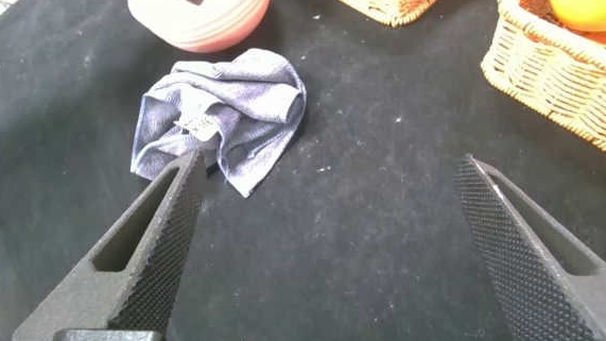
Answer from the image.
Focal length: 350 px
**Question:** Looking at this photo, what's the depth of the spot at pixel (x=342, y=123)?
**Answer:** 30.1 cm

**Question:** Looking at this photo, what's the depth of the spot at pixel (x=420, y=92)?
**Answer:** 29.2 cm

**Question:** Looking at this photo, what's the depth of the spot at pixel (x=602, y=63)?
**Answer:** 19.2 cm

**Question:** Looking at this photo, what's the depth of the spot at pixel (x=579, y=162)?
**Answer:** 23.4 cm

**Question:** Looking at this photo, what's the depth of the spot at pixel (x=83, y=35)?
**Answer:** 47.2 cm

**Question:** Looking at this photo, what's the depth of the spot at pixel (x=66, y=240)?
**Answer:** 32.9 cm

